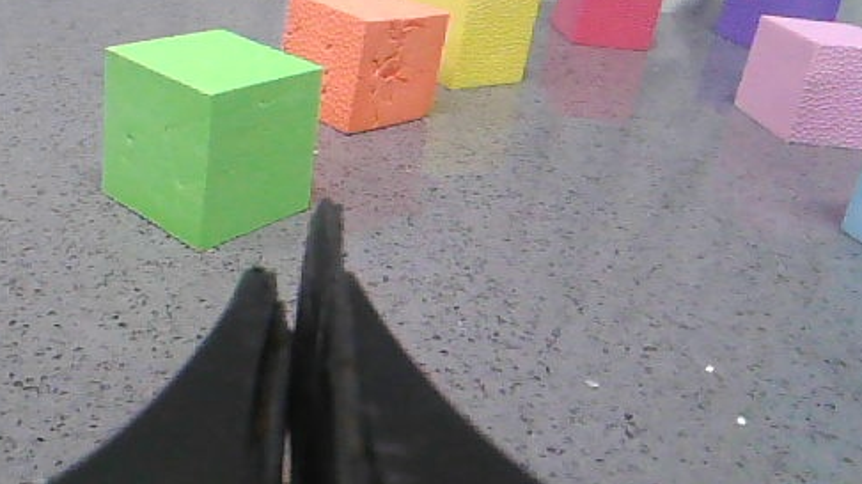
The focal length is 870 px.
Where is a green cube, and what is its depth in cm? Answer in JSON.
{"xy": [210, 121], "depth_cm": 29.9}
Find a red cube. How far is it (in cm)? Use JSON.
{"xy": [609, 6], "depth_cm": 65.4}
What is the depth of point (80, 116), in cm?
42.6
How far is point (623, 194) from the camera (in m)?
0.41
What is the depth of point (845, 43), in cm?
48.7
